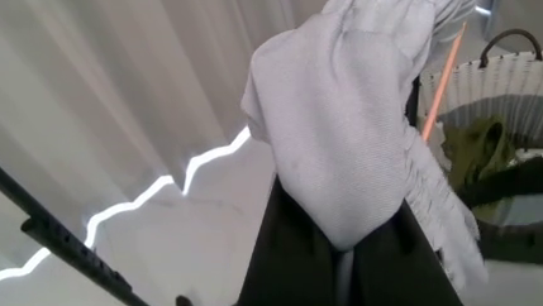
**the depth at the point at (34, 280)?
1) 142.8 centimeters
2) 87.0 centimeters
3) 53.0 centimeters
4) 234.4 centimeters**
1

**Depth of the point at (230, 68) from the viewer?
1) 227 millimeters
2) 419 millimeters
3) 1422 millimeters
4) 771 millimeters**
3

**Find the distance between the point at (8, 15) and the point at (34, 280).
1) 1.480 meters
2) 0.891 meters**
2

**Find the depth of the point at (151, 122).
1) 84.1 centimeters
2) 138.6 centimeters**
2

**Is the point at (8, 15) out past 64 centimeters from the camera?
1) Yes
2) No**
1

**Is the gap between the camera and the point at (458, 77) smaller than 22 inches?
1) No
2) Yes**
1

